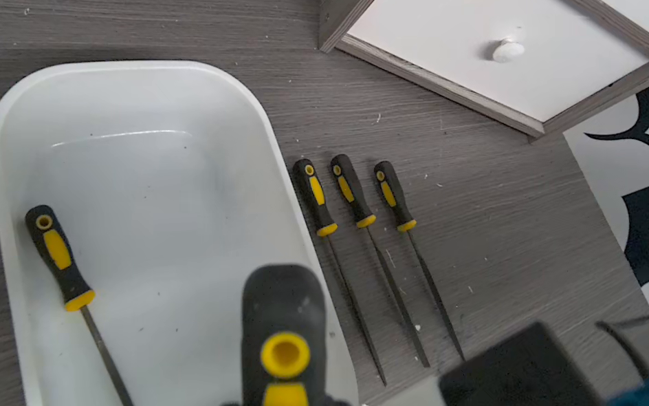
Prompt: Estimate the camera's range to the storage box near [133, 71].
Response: 26.7 centimetres

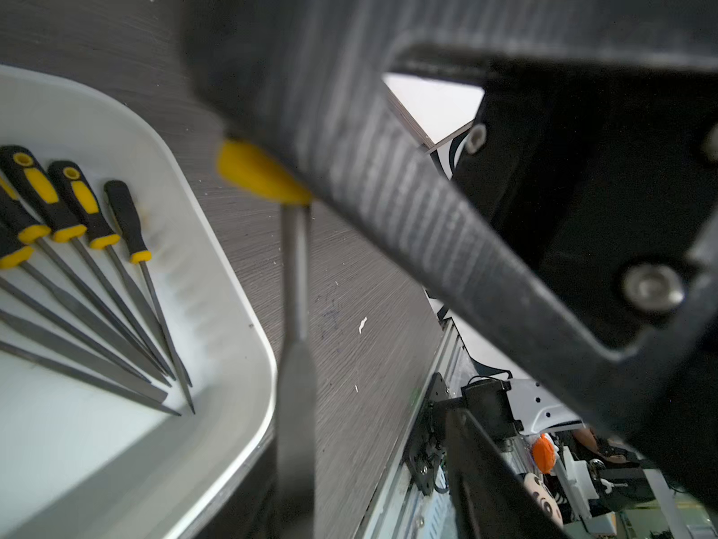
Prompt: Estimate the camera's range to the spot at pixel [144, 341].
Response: 22.9 centimetres

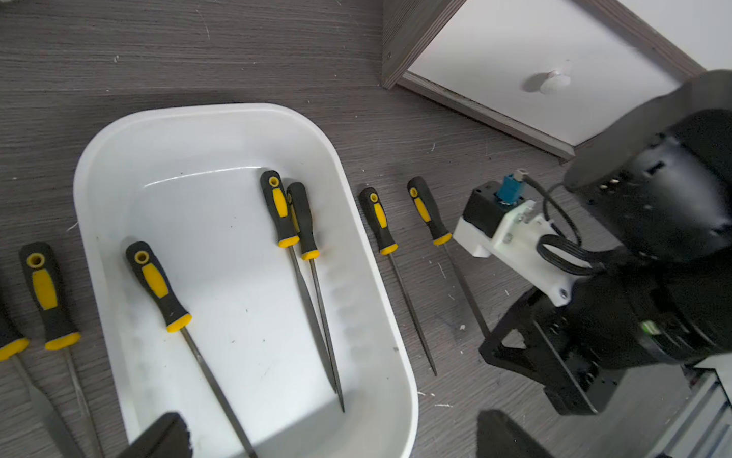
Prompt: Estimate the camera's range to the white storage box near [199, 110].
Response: 20.8 centimetres

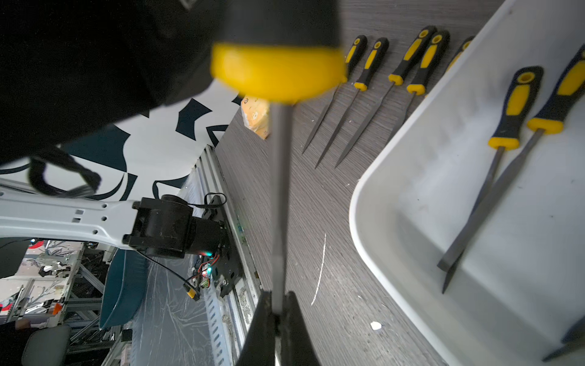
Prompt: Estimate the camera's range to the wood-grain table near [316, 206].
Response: 27.7 centimetres

